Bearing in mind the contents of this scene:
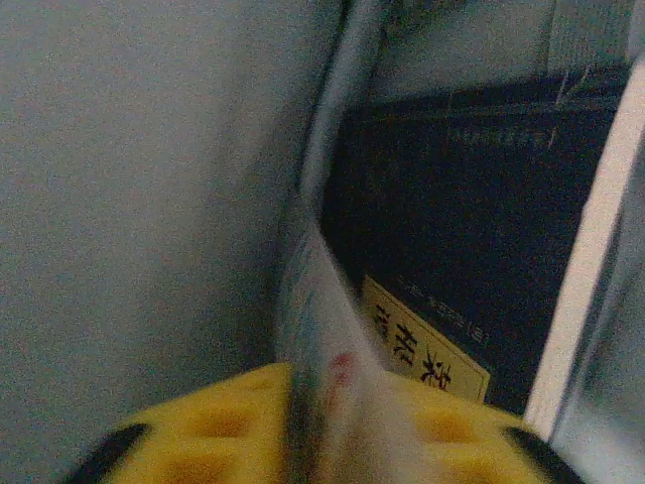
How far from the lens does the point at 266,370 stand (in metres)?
0.087

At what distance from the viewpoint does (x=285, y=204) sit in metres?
0.226

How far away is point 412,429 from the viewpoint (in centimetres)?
6.4

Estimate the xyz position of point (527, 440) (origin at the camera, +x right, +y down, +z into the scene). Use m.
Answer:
(0.033, 0.032, 0.062)

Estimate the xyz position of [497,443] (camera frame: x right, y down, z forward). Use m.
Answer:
(0.028, 0.032, 0.062)

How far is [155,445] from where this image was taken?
0.060 metres

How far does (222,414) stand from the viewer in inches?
2.81

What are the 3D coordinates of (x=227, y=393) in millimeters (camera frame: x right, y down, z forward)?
(-18, 29, 75)

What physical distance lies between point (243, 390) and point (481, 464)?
1.71 inches

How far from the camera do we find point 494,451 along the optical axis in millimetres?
60

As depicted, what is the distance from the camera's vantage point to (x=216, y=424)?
72 mm

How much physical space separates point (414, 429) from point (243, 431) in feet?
0.091

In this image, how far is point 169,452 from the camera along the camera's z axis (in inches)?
2.31

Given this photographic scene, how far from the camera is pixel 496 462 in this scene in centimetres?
5.9
